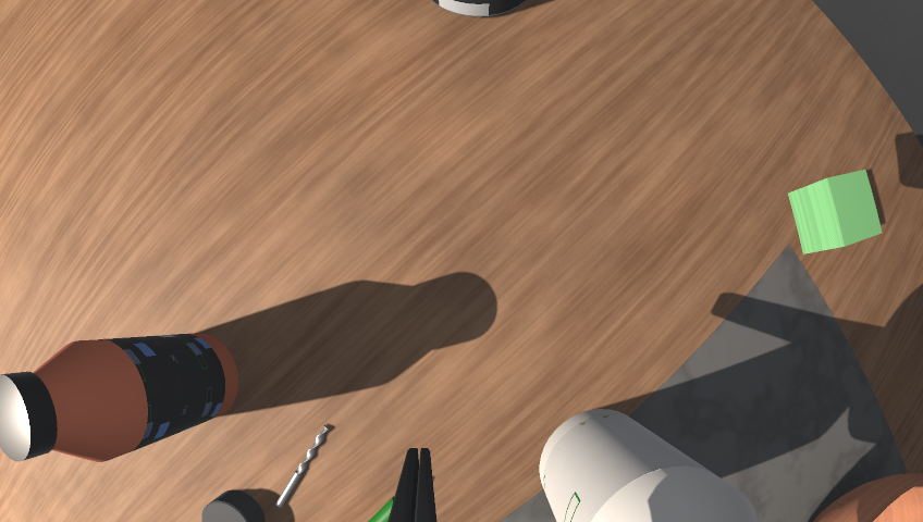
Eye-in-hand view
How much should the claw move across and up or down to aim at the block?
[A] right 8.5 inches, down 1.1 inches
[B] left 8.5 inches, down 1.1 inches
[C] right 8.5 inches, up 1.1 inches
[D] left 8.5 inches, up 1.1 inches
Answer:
C
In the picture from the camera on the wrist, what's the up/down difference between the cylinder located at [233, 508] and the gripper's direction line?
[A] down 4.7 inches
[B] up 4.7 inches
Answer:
A
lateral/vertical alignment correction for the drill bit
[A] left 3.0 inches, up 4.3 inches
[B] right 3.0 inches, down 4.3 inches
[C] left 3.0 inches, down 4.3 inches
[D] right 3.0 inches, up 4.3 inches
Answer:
C
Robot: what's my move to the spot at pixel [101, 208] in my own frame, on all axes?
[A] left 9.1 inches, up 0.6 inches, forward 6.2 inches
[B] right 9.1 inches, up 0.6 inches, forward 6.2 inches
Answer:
A
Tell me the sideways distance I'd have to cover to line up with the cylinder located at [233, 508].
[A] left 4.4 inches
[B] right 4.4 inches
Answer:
A
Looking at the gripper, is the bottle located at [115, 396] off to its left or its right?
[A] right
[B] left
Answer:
B
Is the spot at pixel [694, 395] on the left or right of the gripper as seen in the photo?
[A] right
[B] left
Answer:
A
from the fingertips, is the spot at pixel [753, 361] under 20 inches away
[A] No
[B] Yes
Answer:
B
